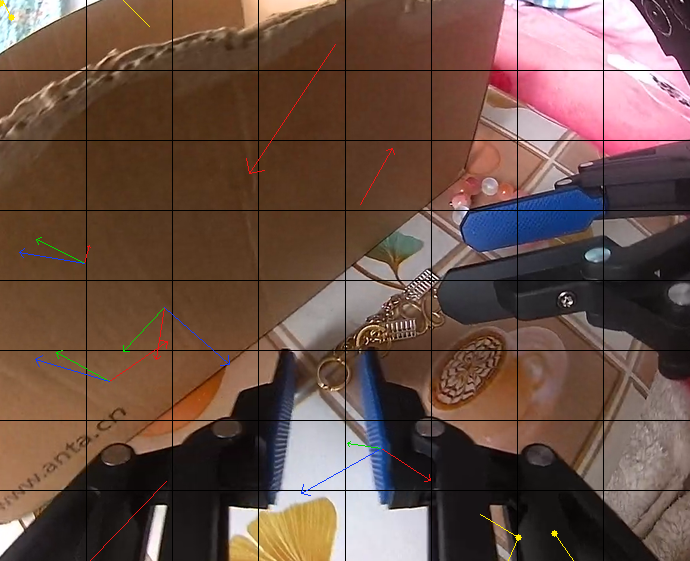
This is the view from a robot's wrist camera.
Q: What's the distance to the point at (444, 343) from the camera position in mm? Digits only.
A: 139
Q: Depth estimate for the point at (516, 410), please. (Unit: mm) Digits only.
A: 121
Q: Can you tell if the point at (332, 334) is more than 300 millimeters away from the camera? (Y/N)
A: N
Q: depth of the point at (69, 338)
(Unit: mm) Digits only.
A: 68
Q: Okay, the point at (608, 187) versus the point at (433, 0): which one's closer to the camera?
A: point at (433, 0)
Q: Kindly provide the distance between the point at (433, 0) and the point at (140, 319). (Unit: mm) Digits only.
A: 126
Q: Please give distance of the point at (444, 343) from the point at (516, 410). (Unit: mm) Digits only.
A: 39
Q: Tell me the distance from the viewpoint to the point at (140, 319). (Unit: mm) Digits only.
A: 85
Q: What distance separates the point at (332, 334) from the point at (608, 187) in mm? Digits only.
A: 125
